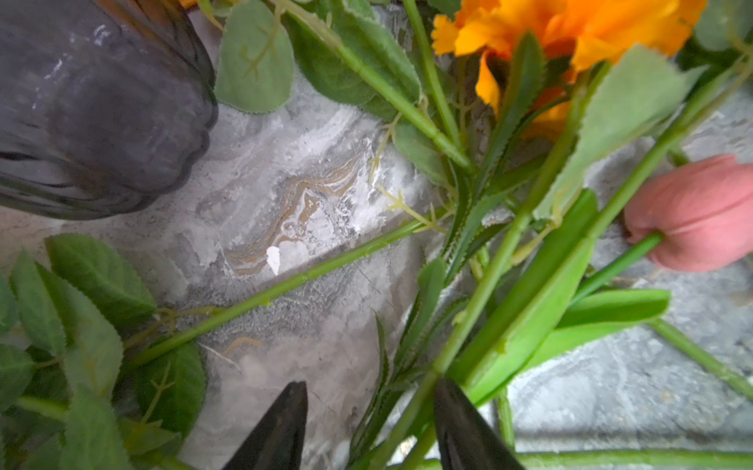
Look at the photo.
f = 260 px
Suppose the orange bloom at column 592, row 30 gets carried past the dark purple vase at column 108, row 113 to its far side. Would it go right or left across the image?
left
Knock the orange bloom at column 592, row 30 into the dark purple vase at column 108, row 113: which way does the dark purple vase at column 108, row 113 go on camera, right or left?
left
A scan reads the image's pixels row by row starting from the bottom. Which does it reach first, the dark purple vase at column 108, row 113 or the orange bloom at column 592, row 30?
the dark purple vase
